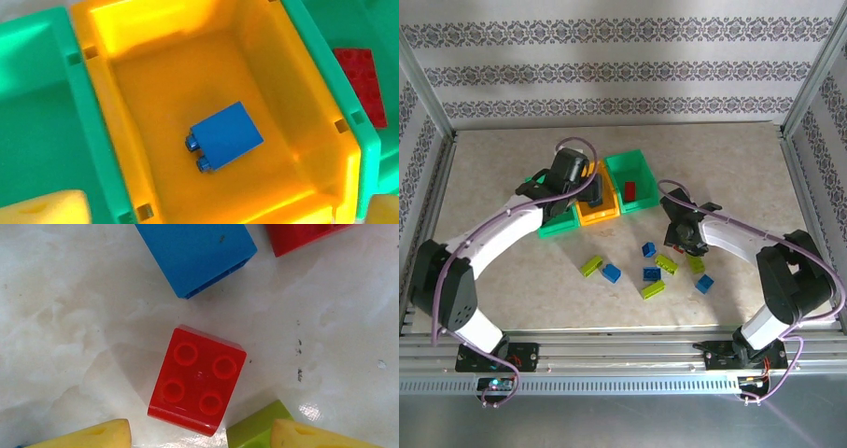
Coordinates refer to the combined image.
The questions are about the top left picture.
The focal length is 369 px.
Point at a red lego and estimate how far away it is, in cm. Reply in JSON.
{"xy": [361, 85], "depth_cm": 27.4}
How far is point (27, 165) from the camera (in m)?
0.25
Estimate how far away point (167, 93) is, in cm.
27.6
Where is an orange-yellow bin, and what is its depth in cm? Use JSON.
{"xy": [165, 28], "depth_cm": 26.1}
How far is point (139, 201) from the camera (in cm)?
17.5
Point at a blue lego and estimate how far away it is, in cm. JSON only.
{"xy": [225, 136], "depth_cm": 23.7}
